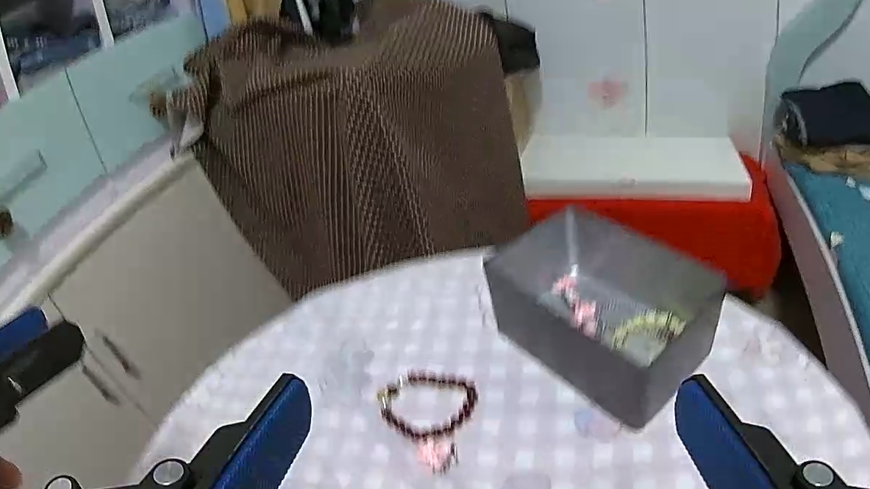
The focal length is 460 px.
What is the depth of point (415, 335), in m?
0.367
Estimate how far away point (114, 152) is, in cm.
66.0
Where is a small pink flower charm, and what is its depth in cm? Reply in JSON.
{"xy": [437, 454], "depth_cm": 27.1}
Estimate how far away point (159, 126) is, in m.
0.756
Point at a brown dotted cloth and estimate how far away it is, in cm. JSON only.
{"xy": [371, 152], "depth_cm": 67.6}
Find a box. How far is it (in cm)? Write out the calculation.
Location: (624, 272)
Edges: (550, 368), (647, 239)
Apparent size = √((647 − 550)² + (368 − 239)²) = 161 px
Actual size ≈ 11.3 cm
Distance from the camera = focal length × actual size / apparent size = 460 × 11.3 / 161 = 32.3 cm
